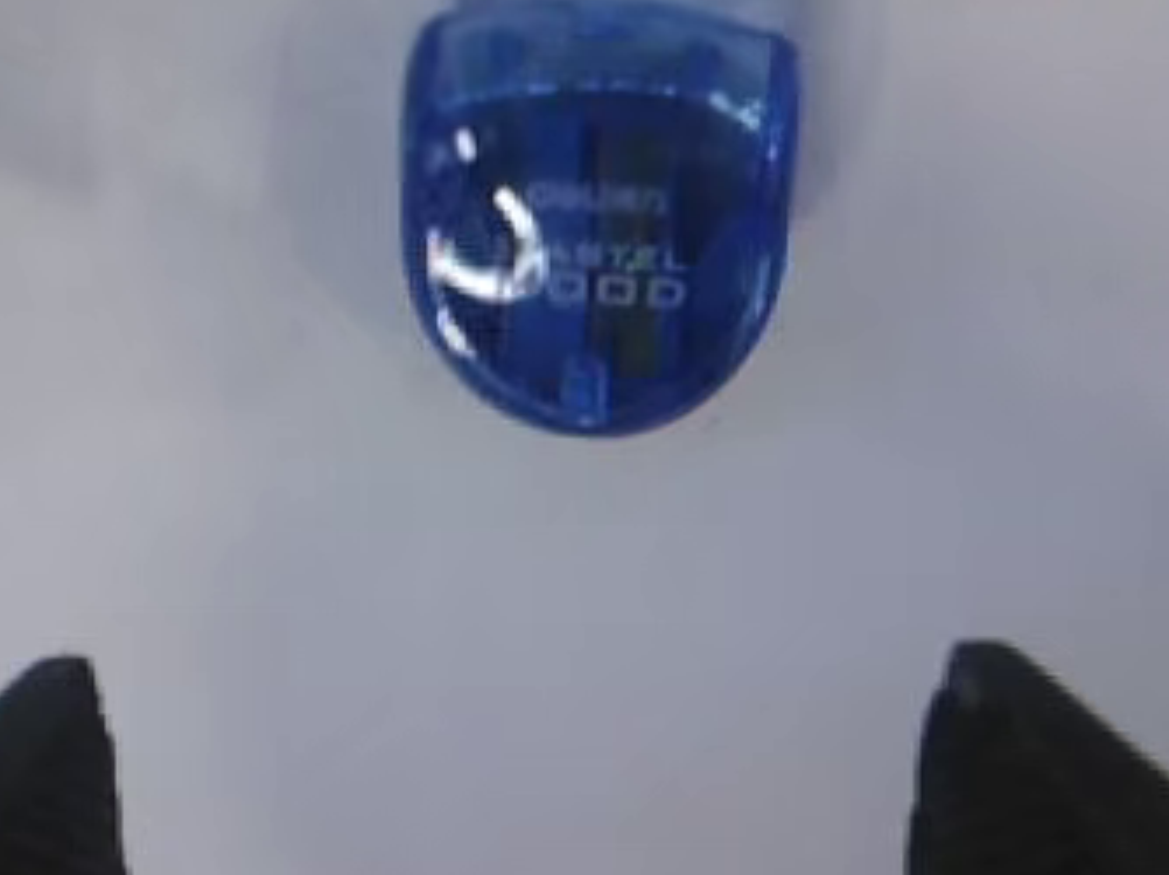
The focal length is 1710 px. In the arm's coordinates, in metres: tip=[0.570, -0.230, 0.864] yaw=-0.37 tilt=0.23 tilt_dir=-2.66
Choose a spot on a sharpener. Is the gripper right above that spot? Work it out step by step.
Sharpener: at (603, 260)
Going straight down, the gripper lands at: (571, 331)
Error right in the picture ≈ 0.003 m
Error up in the picture ≈ 0.009 m
Picture right, in the arm's axes = (cos(yaw), sin(yaw)) = (cos(-0.37), sin(-0.37)) = (0.932, -0.362)
Picture up, in the arm's axes = (-sin(yaw), cos(yaw)) = (0.362, 0.932)
Move = error right * picture right + error up * picture up = 0.003 * (0.932, -0.362) + 0.009 * (0.362, 0.932) = (0.006, 0.007) m
New position = tip + move = (0.570, -0.230) + (0.006, 0.007) = (0.576, -0.223) m
Length of the move = sqrt(0.006^2 + 0.007^2) = 0.009 m
Lined up (within 0.02 m)? 0.009 < 0.02, so yes
